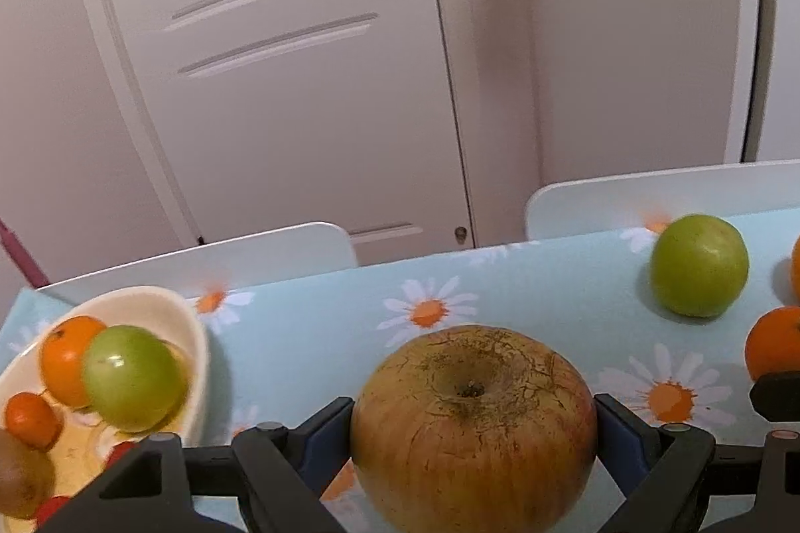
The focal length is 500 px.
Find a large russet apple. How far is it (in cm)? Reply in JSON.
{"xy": [474, 430], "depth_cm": 11.1}
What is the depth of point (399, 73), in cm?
101.9
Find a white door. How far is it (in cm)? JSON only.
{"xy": [295, 32], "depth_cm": 92.0}
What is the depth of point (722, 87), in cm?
32.6
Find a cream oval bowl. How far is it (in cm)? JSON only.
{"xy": [192, 337], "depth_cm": 22.5}
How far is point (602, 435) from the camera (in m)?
0.123
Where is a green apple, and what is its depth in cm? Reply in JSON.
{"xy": [133, 377], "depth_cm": 18.8}
